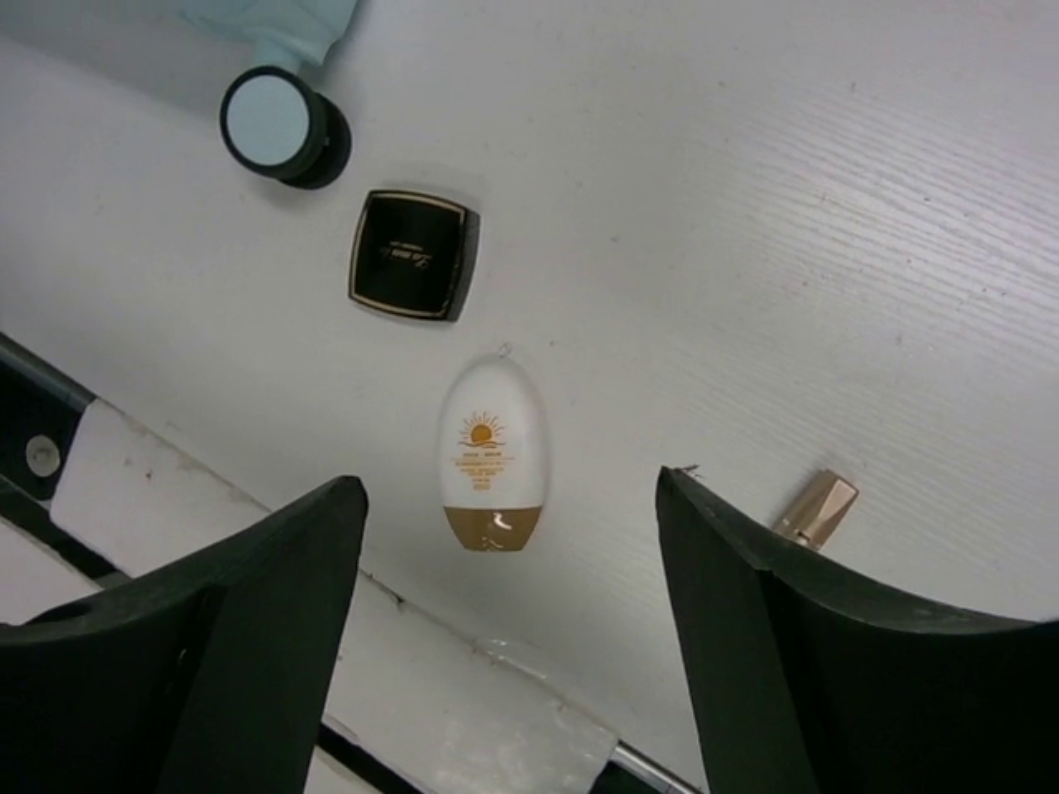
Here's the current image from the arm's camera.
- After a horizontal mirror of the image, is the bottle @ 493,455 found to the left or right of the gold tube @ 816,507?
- right
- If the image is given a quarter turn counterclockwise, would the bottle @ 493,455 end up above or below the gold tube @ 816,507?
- below
